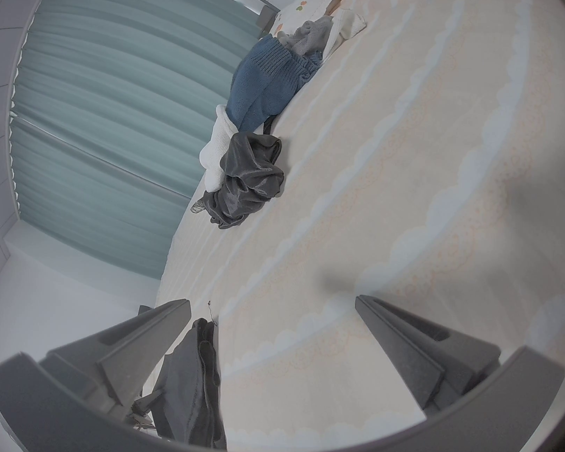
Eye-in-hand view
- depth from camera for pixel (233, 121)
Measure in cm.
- 28.1 cm
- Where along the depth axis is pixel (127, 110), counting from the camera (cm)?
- 98.4 cm
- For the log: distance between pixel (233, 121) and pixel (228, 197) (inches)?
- 5.6 in
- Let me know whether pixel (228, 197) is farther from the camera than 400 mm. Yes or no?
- no
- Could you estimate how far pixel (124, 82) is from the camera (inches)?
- 32.8 in
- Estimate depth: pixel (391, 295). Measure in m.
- 0.088 m
